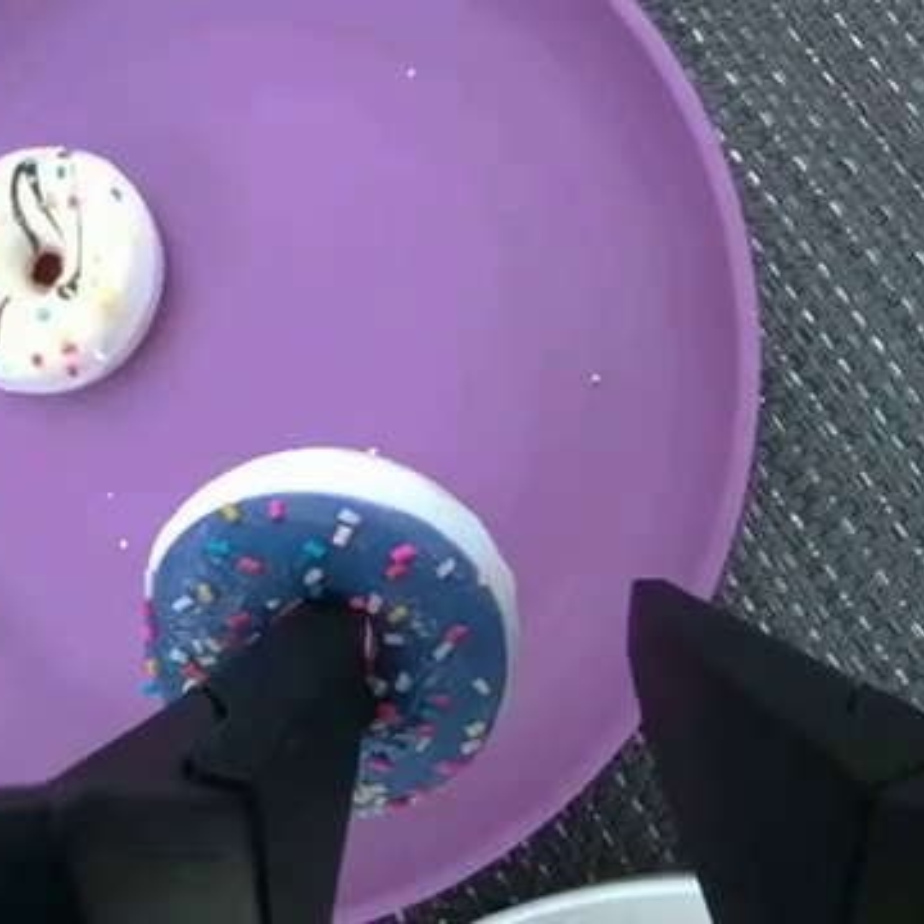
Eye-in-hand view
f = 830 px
where is the cream donut at pixel x=44, y=265 relative to the purple plate at pixel x=368, y=234 in camera left/right, up/down, forward/back terms?
left by 0.062 meters, down by 0.006 meters, forward by 0.001 meters
For lining up with the blue sprinkled donut at pixel x=368, y=578, which lateral direction is correct for the gripper?
left
The cream donut at pixel x=44, y=265 is staying where it is; to get the blue sprinkled donut at pixel x=368, y=578 there, must it go farther from the camera or closer to it?
farther
